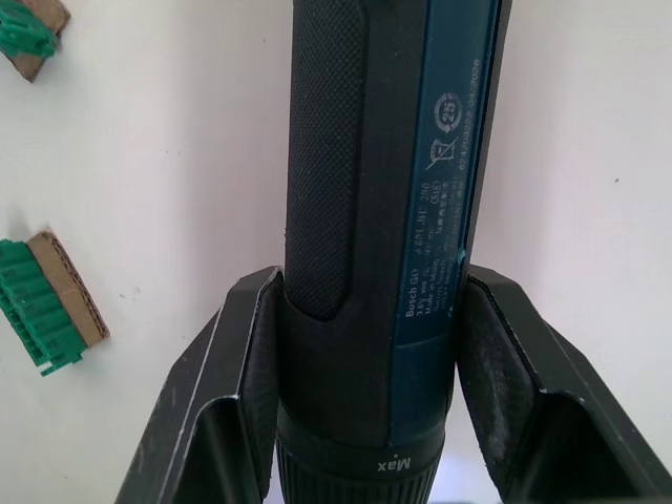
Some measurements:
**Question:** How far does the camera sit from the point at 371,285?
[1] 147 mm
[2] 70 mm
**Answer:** 2

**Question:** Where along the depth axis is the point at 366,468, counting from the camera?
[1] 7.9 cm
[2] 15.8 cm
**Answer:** 1

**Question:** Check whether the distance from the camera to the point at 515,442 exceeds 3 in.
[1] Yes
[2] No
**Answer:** 2

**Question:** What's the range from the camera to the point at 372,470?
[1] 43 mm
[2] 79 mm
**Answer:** 2

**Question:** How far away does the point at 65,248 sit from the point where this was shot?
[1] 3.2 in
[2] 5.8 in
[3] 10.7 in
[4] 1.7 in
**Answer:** 2

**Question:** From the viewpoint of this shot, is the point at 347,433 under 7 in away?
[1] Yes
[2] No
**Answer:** 1

